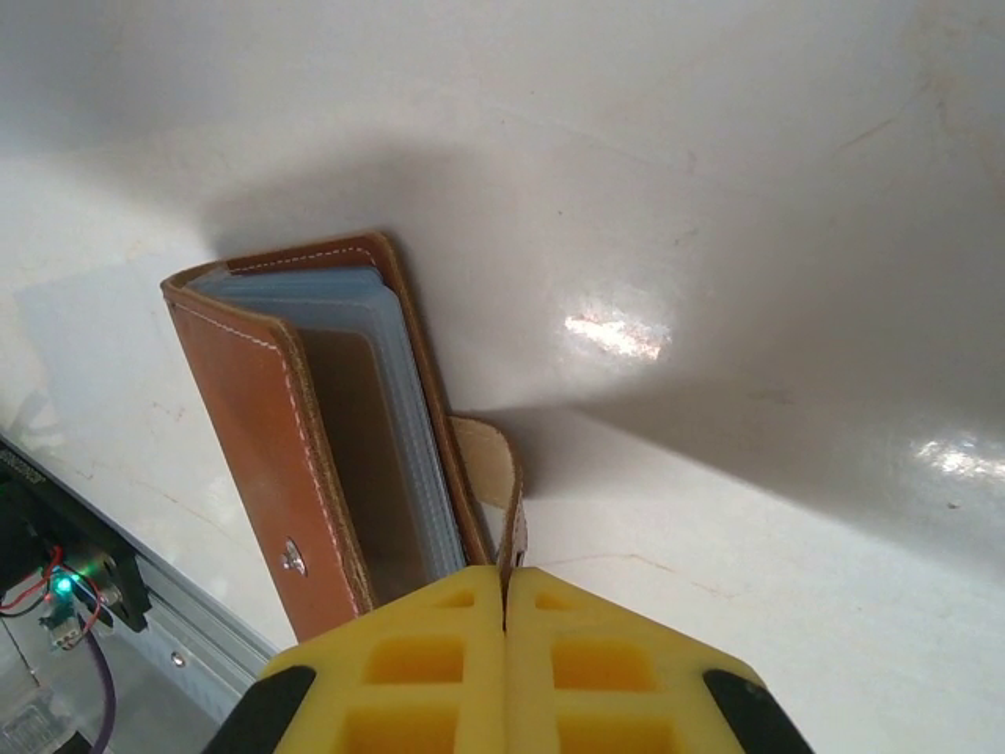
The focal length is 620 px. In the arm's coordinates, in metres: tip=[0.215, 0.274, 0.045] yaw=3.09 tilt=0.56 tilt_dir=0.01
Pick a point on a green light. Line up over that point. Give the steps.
Green light: pixel (63, 585)
Going straight down, the gripper lands at: (600, 482)
Offset right in the picture ≈ -0.342 m
Offset up in the picture ≈ -0.222 m
Picture right, in the arm's axes = (cos(yaw), sin(yaw)) = (cos(3.09), sin(3.09)) = (-0.999, 0.052)
Picture up, in the arm's axes = (-sin(yaw), cos(yaw)) = (-0.052, -0.999)
Move = offset right · picture right + offset up · picture up = -0.342 · (-0.999, 0.052) + (-0.222) · (-0.052, -0.999) = (0.353, 0.204) m
Goal = tip + move = (0.215, 0.274) + (0.353, 0.204) = (0.568, 0.478) m
Length of the move = √(0.353² + 0.204²) = 0.408 m
Lined up before moving (within 0.02 m)? 0.408 ≥ 0.02, so no
